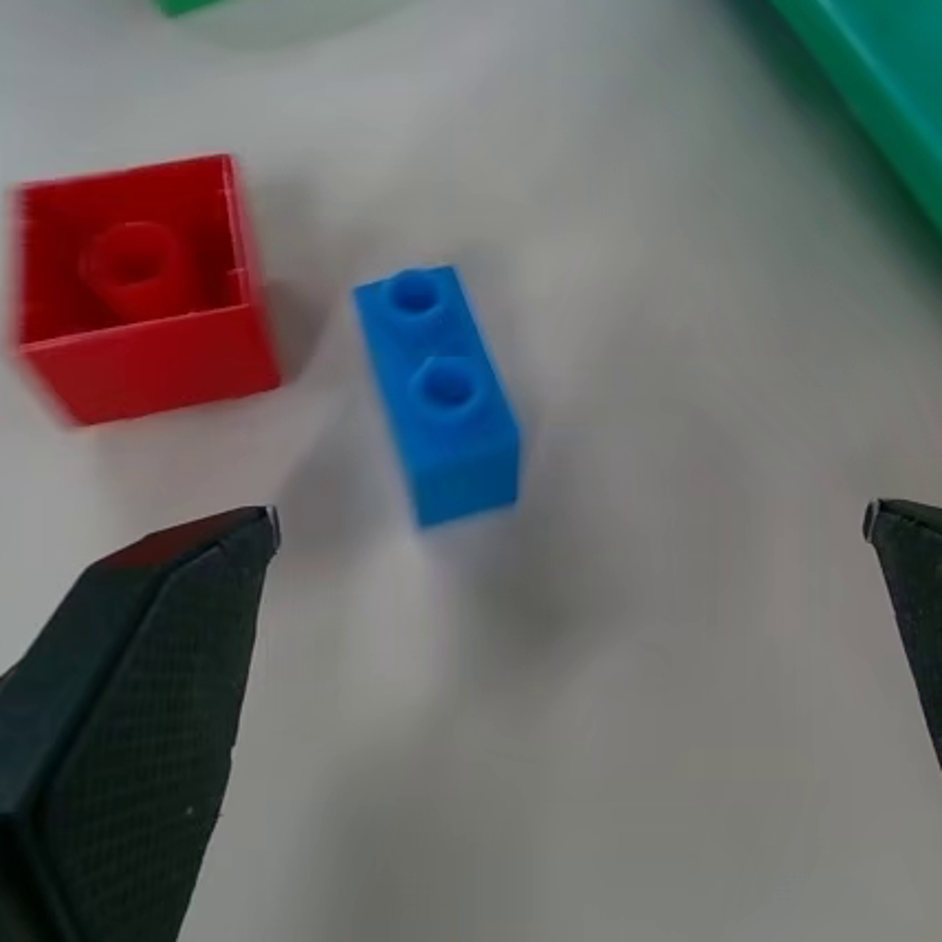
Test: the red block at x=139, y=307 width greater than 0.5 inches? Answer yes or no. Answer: Yes.
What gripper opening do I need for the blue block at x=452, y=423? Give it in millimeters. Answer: About 15 millimeters across.
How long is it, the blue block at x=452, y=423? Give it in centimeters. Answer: Roughly 3.6 centimeters.
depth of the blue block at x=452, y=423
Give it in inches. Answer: It's roughly 4.4 inches from the lens.
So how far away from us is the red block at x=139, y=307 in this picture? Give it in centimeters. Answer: I'd say 12.4 centimeters.
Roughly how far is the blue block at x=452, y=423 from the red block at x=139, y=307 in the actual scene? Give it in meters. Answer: I'd say 0.050 meters.
